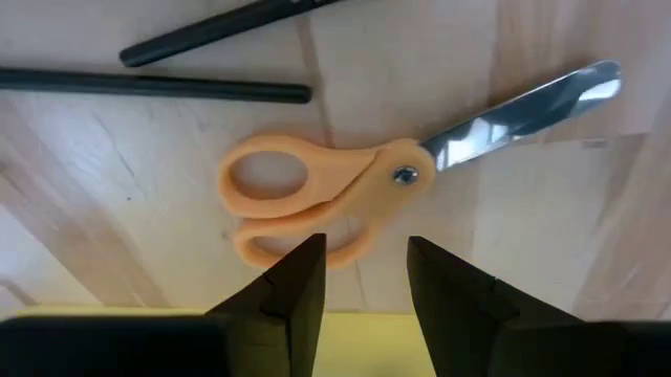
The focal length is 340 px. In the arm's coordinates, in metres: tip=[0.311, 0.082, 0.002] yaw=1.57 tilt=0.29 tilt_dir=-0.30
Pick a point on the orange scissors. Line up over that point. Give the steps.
Orange scissors: at (346, 194)
Where the gripper would land: (369, 225)
Error right in the image ≈ -0.008 m
Error up in the image ≈ 0.015 m
Image right, in the arm's axes = (cos(yaw), sin(yaw)) = (cos(1.57), sin(1.57)) = (0.001, 1.000)
Image up, in the arm's axes = (-sin(yaw), cos(yaw)) = (-1.000, 0.001)
Move = error right * image right + error up * image up = -0.008 * (0.001, 1.000) + 0.015 * (-1.000, 0.001) = (-0.015, -0.008) m
Goal = tip + move = (0.311, 0.082) + (-0.015, -0.008) = (0.296, 0.074) m
Distance to move = sqrt((-0.015)^2 + (-0.008)^2) = 0.017 m
Already lined up (within 0.02 m)? 0.017 < 0.02, so yes
